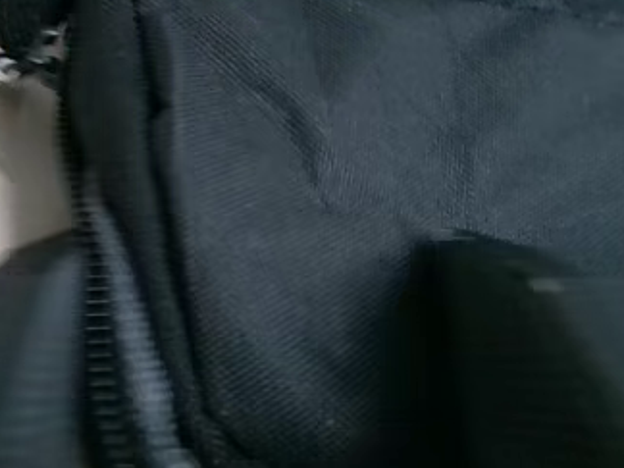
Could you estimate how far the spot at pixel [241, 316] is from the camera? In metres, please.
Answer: about 0.083 m
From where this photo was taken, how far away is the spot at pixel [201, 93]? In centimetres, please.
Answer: about 9.2 cm
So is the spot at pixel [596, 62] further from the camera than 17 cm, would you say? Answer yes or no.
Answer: no
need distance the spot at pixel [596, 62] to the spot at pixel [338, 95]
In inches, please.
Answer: about 2.0 in
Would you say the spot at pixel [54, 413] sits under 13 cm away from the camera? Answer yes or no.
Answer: yes
